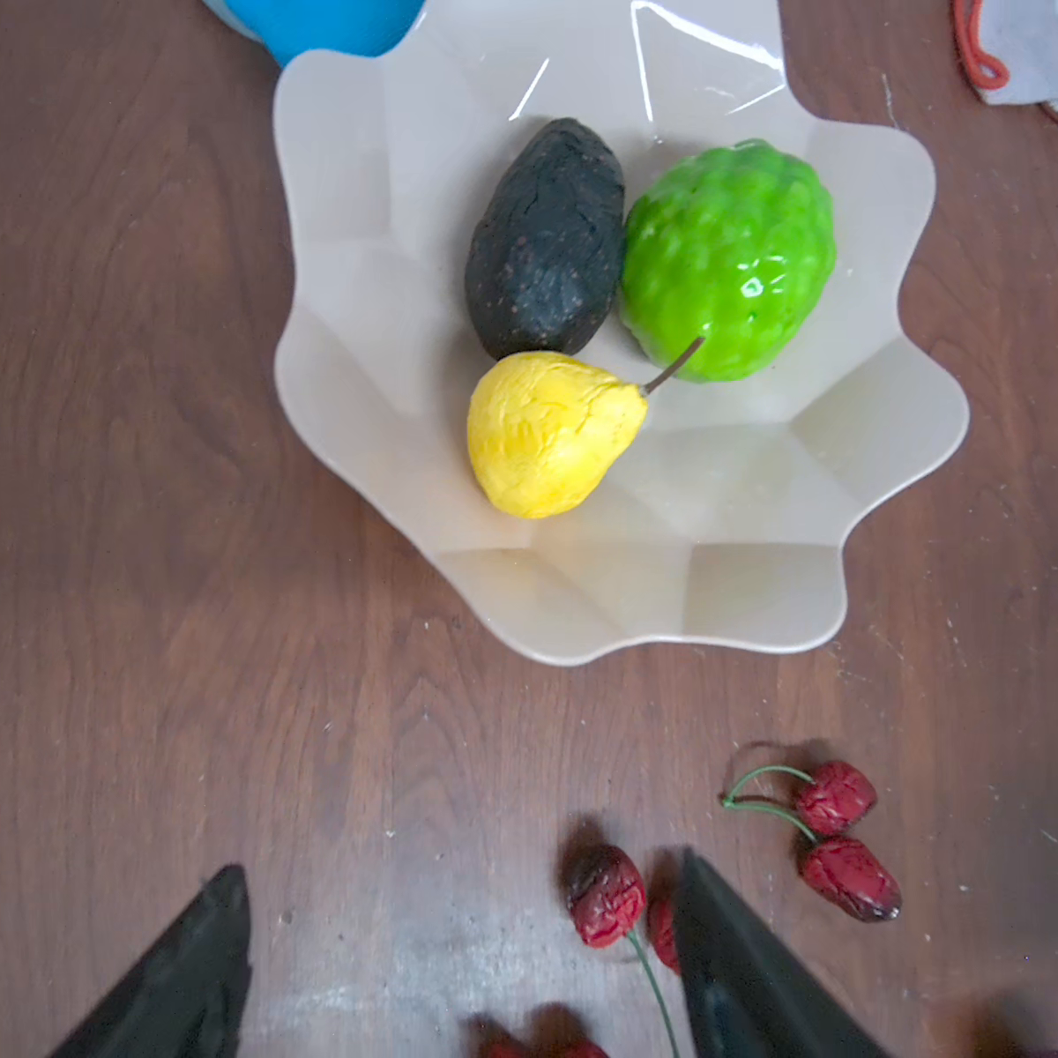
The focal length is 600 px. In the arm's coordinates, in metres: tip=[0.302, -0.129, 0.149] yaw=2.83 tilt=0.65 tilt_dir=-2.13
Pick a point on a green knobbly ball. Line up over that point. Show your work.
Green knobbly ball: pixel (730, 226)
Spot straight below the gripper: (392, 752)
Gap right in the image ≈ 0.102 m
Gap up in the image ≈ 0.165 m
Image right, in the arm's axes = (cos(yaw), sin(yaw)) = (cos(2.83), sin(2.83)) = (-0.952, 0.307)
Image up, in the arm's axes = (-sin(yaw), cos(yaw)) = (-0.307, -0.952)
Move = gap right × image right + gap up × image up = 0.102 × (-0.952, 0.307) + 0.165 × (-0.307, -0.952) = (-0.148, -0.126) m
New position = tip + move = (0.302, -0.129) + (-0.148, -0.126) = (0.154, -0.255) m
Length of the move = √((-0.148)² + (-0.126)²) = 0.194 m
Lined up before moving (within 0.02 m)? 0.194 ≥ 0.02, so no
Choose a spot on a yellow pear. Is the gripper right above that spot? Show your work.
Yellow pear: pixel (554, 413)
Spot straight below the gripper: (392, 752)
Gap right in the image ≈ 0.044 m
Gap up in the image ≈ 0.105 m
Image right, in the arm's axes = (cos(yaw), sin(yaw)) = (cos(2.83), sin(2.83)) = (-0.952, 0.307)
Image up, in the arm's axes = (-sin(yaw), cos(yaw)) = (-0.307, -0.952)
Move = gap right × image right + gap up × image up = 0.044 × (-0.952, 0.307) + 0.105 × (-0.307, -0.952) = (-0.074, -0.086) m
New position = tip + move = (0.302, -0.129) + (-0.074, -0.086) = (0.228, -0.215) m
Length of the move = √((-0.074)² + (-0.086)²) = 0.113 m
Lined up (within 0.02 m)? 0.113 ≥ 0.02, so no
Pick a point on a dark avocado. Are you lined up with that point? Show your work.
Dark avocado: pixel (542, 277)
Spot straight below the gripper: (392, 752)
Gap right in the image ≈ 0.042 m
Gap up in the image ≈ 0.152 m
Image right, in the arm's axes = (cos(yaw), sin(yaw)) = (cos(2.83), sin(2.83)) = (-0.952, 0.307)
Image up, in the arm's axes = (-sin(yaw), cos(yaw)) = (-0.307, -0.952)
Move = gap right × image right + gap up × image up = 0.042 × (-0.952, 0.307) + 0.152 × (-0.307, -0.952) = (-0.087, -0.132) m
New position = tip + move = (0.302, -0.129) + (-0.087, -0.132) = (0.215, -0.261) m
Length of the move = √((-0.087)² + (-0.132)²) = 0.158 m
Lined up (within 0.02 m)? 0.158 ≥ 0.02, so no
